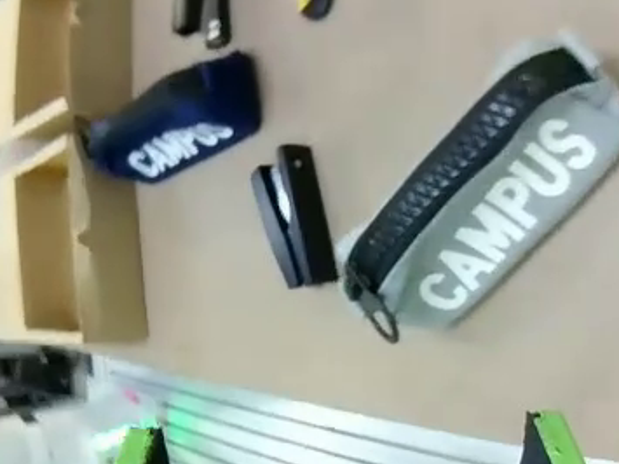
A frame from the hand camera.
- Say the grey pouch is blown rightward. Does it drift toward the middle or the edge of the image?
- the edge
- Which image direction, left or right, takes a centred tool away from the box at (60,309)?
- right
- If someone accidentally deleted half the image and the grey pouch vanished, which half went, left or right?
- right
